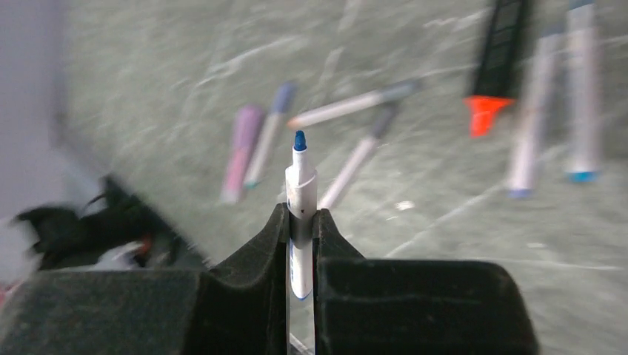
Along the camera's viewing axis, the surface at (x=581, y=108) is 0.195 meters out.
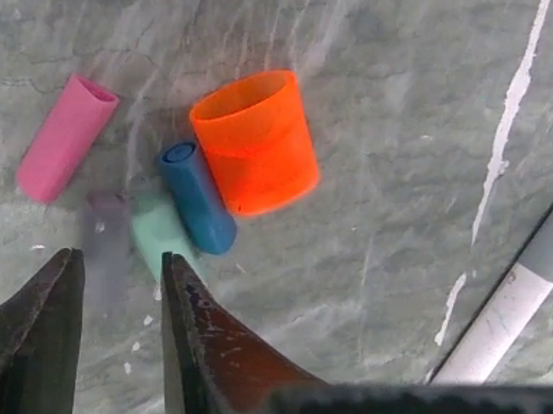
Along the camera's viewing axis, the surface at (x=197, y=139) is 0.160 meters out.
